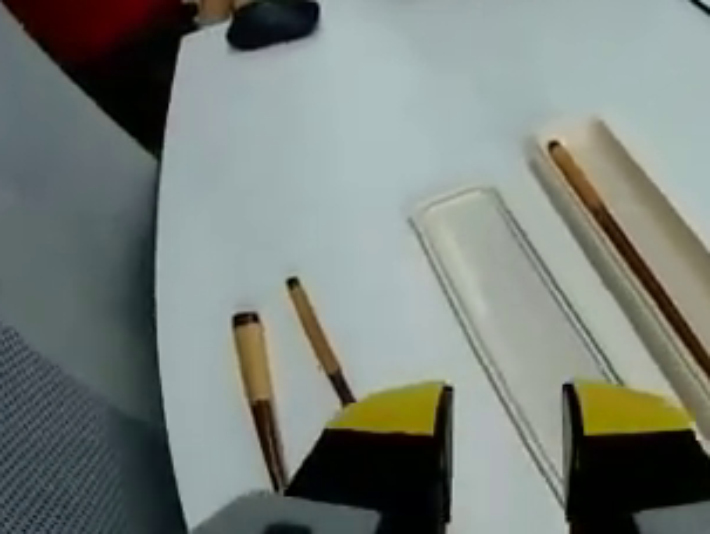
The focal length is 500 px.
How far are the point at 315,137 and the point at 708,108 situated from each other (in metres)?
0.310

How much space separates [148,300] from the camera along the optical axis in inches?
12.75

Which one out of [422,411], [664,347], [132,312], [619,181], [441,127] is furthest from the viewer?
[441,127]

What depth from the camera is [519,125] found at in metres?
0.327

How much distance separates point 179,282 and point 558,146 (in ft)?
0.859

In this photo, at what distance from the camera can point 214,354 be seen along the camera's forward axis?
273 millimetres

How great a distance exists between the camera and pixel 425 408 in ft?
0.348

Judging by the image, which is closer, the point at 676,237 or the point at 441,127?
the point at 676,237

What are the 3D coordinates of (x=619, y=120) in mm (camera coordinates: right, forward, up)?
(190, 311, 104)

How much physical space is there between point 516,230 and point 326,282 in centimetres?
11.4

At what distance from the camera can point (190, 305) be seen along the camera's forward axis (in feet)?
0.968

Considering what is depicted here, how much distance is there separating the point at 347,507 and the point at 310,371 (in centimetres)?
18.4

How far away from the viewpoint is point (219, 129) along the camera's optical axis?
0.389 m

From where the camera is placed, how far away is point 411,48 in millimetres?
410

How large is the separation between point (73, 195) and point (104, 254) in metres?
0.043

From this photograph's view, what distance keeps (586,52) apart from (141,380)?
428 millimetres

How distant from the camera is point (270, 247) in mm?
308

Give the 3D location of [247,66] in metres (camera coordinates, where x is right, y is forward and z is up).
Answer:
(-0.110, 0.439, 0.181)

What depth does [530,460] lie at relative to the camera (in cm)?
20.6

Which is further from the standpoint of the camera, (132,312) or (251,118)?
(251,118)

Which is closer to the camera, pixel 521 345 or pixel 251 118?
pixel 521 345

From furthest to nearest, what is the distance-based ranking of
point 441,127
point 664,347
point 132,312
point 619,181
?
point 441,127 > point 132,312 > point 619,181 > point 664,347

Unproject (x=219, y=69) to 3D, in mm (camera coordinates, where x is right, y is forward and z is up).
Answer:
(-141, 447, 182)
